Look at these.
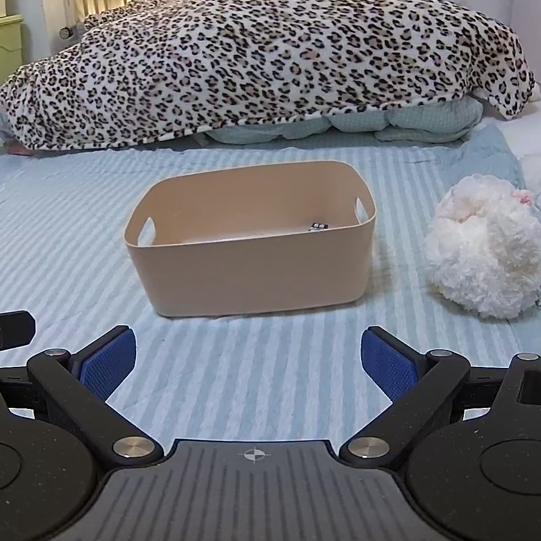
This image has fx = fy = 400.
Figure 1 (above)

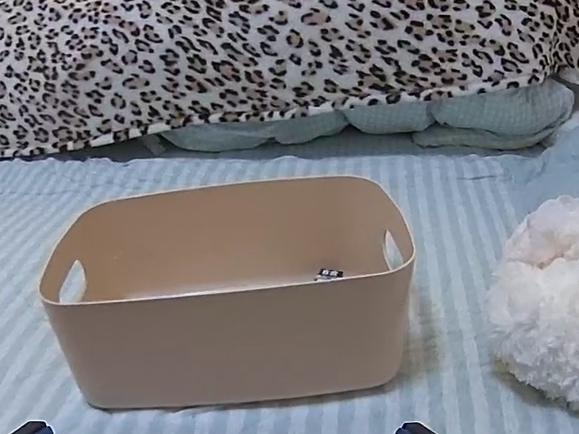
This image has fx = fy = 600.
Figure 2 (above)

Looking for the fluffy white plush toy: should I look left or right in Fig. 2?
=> right
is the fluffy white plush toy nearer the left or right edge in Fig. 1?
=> right
